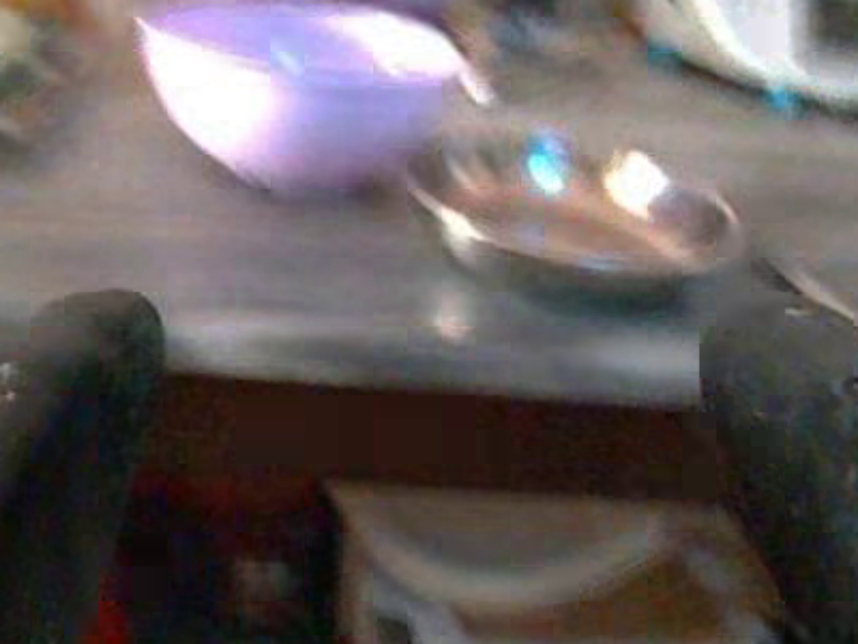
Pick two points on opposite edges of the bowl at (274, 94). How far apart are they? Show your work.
True size ≈ 12.2 cm
Edges: (159, 94), (447, 94)
Size in pixels = 447 − 159 = 288 px
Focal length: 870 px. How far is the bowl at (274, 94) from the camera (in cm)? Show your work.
Distance = focal length × true size / size in pixels = 870 × 12.2 / 288 = 36.9 cm
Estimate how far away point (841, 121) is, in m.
0.565
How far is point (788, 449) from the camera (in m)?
0.079
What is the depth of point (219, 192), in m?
0.355
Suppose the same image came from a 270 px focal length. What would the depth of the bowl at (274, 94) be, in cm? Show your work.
Distance = focal length × true size / size in pixels = 270 × 12.2 / 288 = 11.4 cm
